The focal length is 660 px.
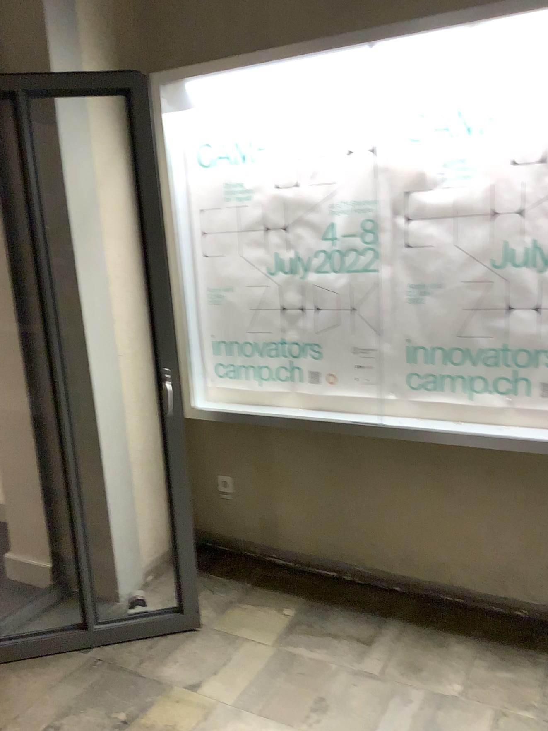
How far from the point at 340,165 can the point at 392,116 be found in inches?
10.6

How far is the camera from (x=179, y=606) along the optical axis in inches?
104

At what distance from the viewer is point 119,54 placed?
2.77 metres

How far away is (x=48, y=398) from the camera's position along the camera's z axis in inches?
96.5

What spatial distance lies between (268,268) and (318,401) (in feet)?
2.01

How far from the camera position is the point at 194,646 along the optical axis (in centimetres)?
254

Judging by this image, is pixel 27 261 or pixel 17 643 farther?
pixel 17 643

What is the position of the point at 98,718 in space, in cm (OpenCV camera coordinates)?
(-58, 117, 219)

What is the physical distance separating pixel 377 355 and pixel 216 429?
36.9 inches

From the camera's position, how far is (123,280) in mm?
2464

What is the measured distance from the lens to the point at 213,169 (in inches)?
113

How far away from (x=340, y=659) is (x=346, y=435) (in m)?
0.88

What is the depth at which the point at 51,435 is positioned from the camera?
2.50 meters

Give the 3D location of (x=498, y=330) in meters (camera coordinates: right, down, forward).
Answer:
(0.82, -0.13, 2.43)

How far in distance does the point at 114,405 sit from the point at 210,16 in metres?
1.69

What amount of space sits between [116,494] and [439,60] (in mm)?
2114

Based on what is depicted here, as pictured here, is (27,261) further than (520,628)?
No

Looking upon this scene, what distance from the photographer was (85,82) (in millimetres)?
2241

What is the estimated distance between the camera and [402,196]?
2.50 meters

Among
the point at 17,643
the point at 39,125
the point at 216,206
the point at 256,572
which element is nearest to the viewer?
the point at 39,125

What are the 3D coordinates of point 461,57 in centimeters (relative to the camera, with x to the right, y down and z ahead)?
(63, -104, 224)

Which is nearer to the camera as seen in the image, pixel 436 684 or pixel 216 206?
pixel 436 684

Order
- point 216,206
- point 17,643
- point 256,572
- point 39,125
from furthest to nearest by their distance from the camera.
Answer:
point 256,572
point 216,206
point 17,643
point 39,125
